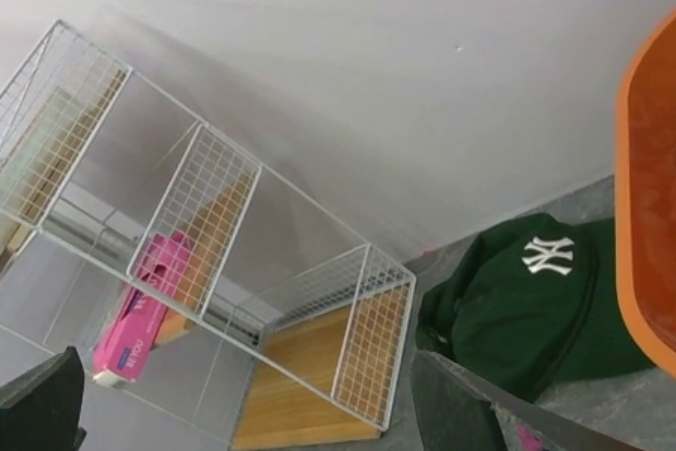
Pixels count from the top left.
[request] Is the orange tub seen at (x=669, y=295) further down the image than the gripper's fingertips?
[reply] no
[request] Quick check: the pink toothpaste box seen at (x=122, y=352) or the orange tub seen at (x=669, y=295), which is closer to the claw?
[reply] the orange tub
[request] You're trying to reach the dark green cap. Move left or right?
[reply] right
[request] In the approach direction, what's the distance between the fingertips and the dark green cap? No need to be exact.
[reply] 21cm
